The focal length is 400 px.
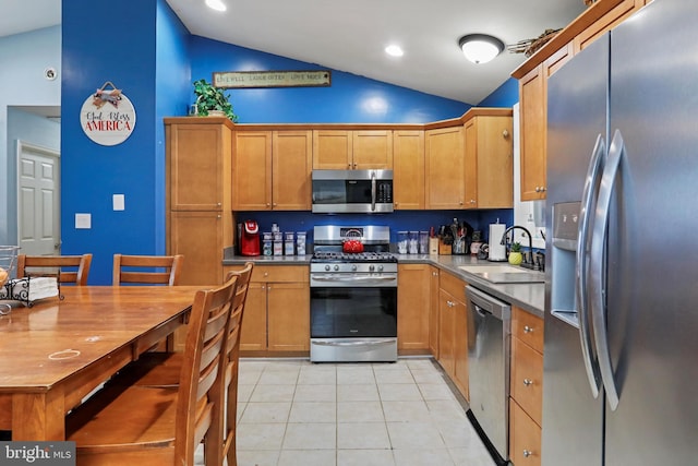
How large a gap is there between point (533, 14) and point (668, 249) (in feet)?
7.09

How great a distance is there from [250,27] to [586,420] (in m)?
3.91

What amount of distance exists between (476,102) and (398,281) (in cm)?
212

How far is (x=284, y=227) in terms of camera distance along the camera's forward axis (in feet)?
14.1

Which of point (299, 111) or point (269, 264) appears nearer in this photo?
point (269, 264)

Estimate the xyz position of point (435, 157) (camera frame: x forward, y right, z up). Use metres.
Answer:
(3.92, 0.85, 0.73)

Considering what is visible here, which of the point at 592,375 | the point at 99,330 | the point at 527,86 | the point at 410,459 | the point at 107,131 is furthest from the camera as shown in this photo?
the point at 107,131

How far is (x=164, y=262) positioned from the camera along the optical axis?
2436mm

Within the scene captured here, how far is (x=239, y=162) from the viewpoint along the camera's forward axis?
396 cm

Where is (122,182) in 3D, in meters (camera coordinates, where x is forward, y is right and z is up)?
(3.37, -1.90, 0.42)

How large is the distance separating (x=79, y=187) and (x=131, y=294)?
1.88 m

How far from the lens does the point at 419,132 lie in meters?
3.98

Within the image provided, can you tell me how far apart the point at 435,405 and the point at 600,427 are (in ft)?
5.78

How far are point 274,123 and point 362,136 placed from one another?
0.91 m

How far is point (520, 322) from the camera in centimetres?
187

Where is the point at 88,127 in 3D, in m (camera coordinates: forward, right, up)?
(3.33, -2.15, 0.88)

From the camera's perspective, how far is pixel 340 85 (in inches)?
169

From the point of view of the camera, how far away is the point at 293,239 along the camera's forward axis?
13.7 ft

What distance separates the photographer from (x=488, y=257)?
12.0ft

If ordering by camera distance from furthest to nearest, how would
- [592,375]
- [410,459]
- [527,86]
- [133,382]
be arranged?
[527,86]
[410,459]
[133,382]
[592,375]

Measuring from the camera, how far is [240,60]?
4.26m

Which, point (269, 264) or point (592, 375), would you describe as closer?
point (592, 375)

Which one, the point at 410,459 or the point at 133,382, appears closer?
the point at 133,382
